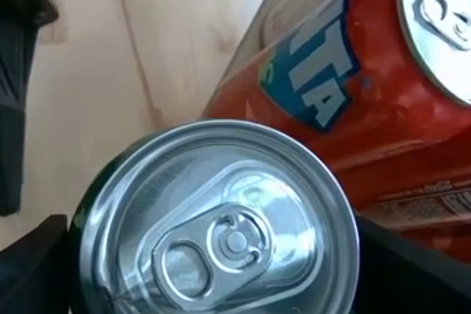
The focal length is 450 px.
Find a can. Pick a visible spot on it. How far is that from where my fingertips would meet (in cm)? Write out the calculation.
Where the fingertips would meet: pixel (222, 239), depth: about 10.9 cm
Can: pixel (215, 229), depth: about 8.9 cm
Ahead = object depth - fingertip depth = 8.9 - 10.9 = -2.0 cm
Right of the fingertips: about -0.3 cm
Down from the fingertips: about -0.5 cm
Total distance = sqrt(ahead^2 + right^2 + down^2) = sqrt((-2.0)^2 + (-0.3)^2 + (-0.5)^2) = 2.1 cm
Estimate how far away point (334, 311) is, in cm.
8.9
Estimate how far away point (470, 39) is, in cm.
14.1
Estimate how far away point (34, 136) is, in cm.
34.5
